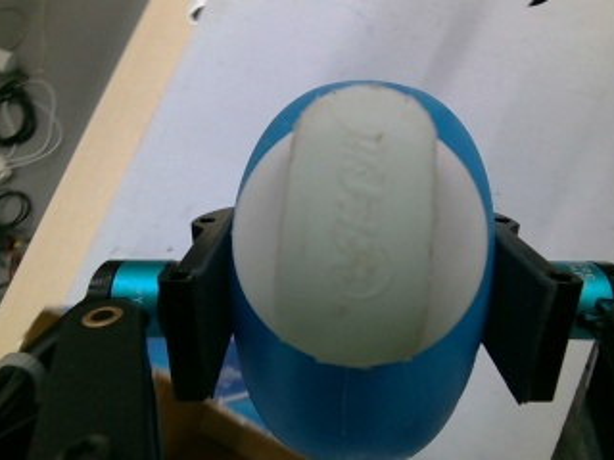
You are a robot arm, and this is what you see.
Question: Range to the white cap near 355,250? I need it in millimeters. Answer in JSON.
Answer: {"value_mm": 66}

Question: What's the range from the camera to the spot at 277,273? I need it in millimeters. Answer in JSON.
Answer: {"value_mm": 68}

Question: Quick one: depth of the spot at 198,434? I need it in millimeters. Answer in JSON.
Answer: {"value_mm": 407}

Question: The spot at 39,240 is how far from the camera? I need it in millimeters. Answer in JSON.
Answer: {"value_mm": 498}

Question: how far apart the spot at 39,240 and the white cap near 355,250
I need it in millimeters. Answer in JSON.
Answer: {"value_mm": 542}

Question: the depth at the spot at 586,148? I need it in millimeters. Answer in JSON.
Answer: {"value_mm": 395}

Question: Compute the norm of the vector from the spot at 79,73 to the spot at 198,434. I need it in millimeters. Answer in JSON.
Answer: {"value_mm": 1318}

